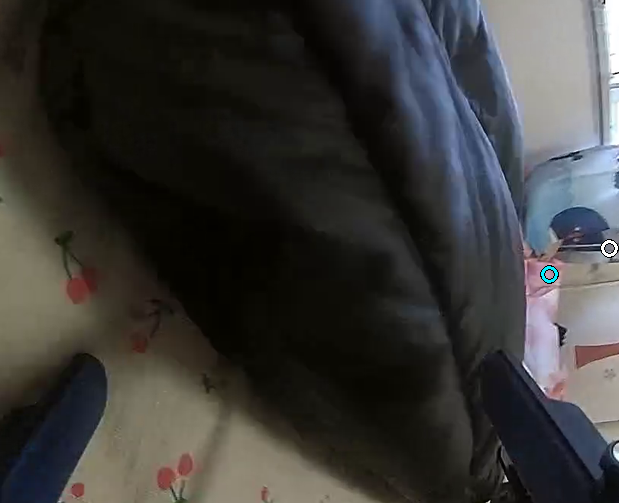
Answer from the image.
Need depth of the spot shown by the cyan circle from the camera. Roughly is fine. about 123 cm
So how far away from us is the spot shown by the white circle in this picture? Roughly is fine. about 142 cm
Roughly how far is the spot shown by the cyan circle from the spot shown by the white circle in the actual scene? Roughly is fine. about 42 cm
